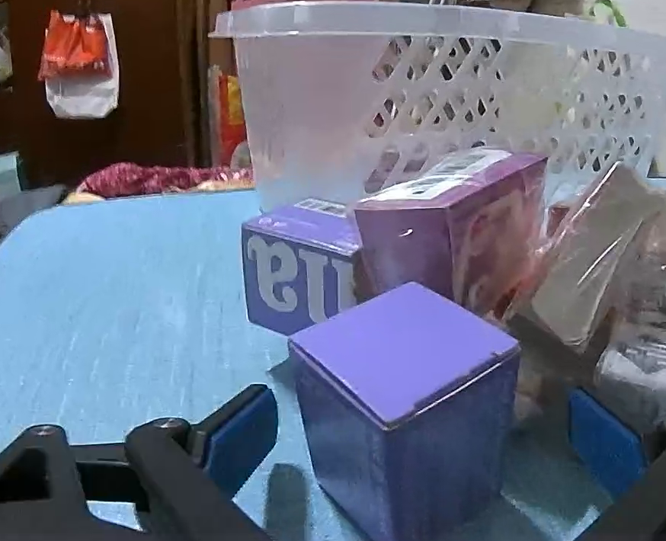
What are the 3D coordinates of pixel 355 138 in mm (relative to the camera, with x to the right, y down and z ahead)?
(9, -59, 250)

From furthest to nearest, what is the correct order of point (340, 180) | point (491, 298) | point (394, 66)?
1. point (340, 180)
2. point (394, 66)
3. point (491, 298)

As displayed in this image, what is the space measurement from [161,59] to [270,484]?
2367 mm

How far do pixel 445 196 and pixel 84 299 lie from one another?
19.2cm

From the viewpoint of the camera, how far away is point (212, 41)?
248.3cm

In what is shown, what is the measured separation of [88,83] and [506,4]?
169.3 cm

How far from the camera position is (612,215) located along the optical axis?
0.158m

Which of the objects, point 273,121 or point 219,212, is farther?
point 219,212

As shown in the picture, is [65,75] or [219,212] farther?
[65,75]

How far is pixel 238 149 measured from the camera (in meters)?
2.559

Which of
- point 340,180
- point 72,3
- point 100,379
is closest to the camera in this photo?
point 100,379

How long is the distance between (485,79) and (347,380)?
0.189 meters

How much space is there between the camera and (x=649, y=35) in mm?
261

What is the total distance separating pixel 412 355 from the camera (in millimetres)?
120

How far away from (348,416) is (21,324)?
19.3 cm

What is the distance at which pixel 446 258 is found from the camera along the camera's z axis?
0.149 meters

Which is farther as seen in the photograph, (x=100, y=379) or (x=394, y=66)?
(x=394, y=66)

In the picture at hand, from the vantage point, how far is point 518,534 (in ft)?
0.434

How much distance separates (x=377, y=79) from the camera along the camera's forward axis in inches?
9.32

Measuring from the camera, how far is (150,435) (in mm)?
102

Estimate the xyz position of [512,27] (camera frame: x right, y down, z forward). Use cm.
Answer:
(7.9, -11.1, 23.2)

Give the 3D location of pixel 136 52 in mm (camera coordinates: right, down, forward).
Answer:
(-854, -903, 2178)

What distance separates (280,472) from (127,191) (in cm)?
116.2
